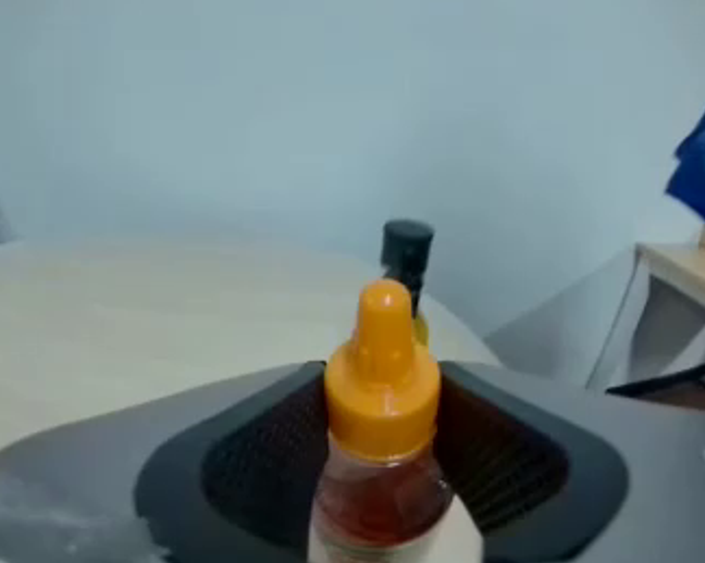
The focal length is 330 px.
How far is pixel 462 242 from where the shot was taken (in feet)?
2.67

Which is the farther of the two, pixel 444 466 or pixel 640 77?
pixel 640 77

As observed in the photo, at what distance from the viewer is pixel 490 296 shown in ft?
2.96

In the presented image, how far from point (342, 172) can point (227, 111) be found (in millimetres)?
305

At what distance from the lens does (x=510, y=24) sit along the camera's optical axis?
1.745 ft

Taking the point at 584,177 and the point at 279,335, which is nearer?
the point at 279,335

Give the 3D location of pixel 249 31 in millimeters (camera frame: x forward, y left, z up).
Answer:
(556, 235, 528)

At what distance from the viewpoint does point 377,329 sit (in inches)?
3.54

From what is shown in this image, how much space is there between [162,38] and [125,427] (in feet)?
2.81

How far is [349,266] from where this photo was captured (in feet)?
2.20

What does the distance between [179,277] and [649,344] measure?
1417mm

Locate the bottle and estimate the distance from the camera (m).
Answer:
[381, 470], 0.108 m

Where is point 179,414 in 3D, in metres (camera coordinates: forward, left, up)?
(0.076, 0.041, -0.034)

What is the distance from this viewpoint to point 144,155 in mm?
705

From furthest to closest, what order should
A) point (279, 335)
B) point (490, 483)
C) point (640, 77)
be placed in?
point (640, 77), point (279, 335), point (490, 483)

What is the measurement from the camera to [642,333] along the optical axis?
93.4 centimetres

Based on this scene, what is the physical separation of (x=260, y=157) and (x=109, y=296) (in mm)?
431

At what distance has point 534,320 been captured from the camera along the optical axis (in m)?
0.95
